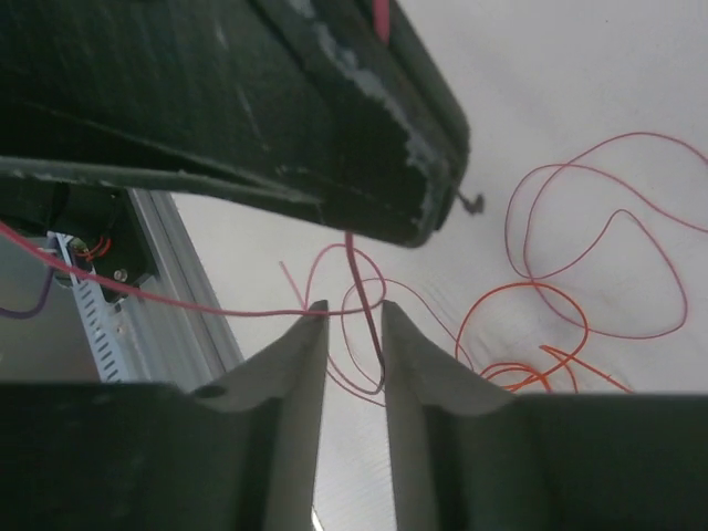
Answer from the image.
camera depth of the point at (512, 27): 13.4 inches
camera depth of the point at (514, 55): 13.2 inches
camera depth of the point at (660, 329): 10.7 inches
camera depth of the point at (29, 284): 20.7 inches
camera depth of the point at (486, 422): 1.6 inches
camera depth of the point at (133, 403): 1.3 inches
